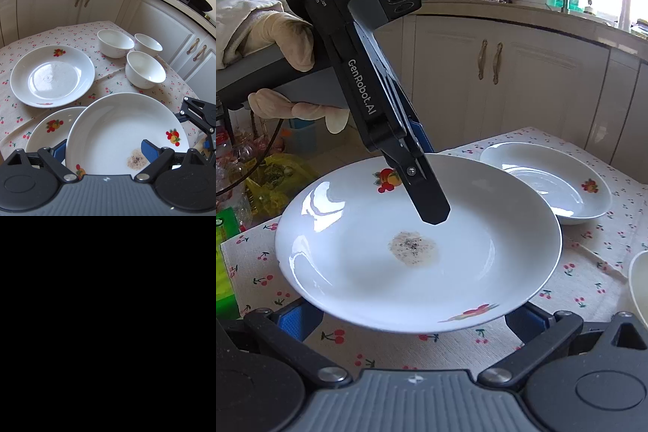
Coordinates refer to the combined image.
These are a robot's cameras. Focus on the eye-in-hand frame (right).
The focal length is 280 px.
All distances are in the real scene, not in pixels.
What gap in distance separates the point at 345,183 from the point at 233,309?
0.42 meters

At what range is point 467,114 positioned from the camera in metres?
0.96

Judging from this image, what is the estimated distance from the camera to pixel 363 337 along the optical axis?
0.593ft

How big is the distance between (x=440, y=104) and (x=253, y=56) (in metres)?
0.94

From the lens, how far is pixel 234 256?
0.739ft

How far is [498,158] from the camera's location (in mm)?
377

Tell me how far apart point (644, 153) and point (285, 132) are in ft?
5.42

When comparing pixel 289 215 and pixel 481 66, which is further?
pixel 481 66

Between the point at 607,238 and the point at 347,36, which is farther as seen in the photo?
the point at 607,238

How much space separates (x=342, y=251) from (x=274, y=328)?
0.311 feet

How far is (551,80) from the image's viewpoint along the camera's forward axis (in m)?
0.68

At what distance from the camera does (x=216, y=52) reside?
0.14 meters

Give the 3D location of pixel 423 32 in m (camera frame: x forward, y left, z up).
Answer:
(0.920, 0.021, 0.715)

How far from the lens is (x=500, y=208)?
188 millimetres

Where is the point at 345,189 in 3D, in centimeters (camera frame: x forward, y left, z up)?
(19.6, 6.3, 2.0)

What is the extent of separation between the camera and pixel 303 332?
0.10 meters

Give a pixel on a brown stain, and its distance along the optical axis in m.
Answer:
(413, 249), 0.171 m
